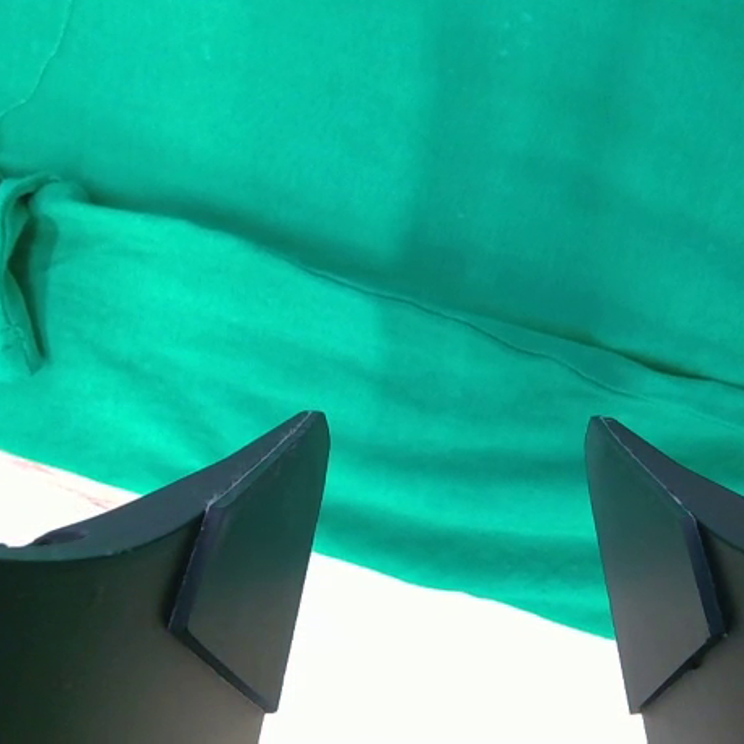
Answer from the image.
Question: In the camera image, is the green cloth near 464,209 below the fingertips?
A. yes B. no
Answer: B

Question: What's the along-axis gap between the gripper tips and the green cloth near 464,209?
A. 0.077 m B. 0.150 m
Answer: A

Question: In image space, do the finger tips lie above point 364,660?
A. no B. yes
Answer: B

